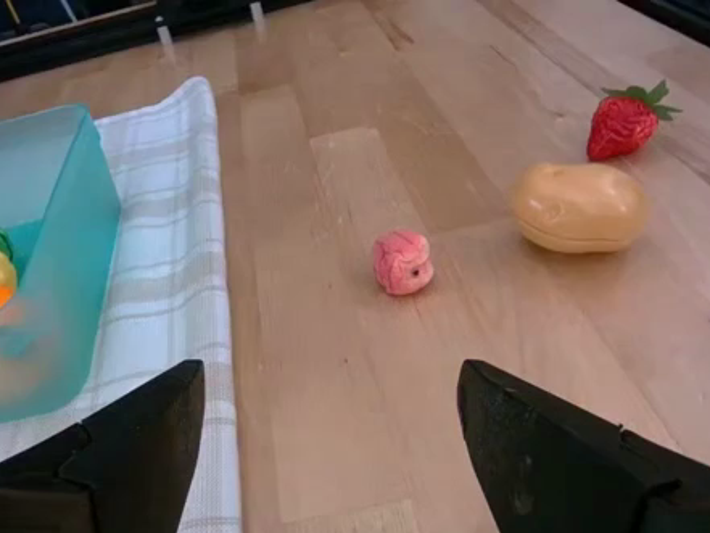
Prompt: Would a 4.6cm slot accommodate the small pink toy fruit at <403, 266> widthwise? (yes/no)
Response: yes

Prompt: Okay, the tan plastic potato at <578, 202> versus the strawberry at <628, 113>: which one's closer to the camera? Answer in a sentence.
Response: Between the tan plastic potato at <578, 202> and the strawberry at <628, 113>, the one that comes first in depth is the tan plastic potato.

Prompt: How far is the small pink toy fruit at <403, 266> from me, looking through this camera? Use cm. Round it. Answer in a sentence.
Response: The camera is separated from the small pink toy fruit at <403, 266> by 24cm.

Prompt: Please check if the tan plastic potato at <578, 202>'s width goes beyond 2cm. (yes/no)
Response: yes

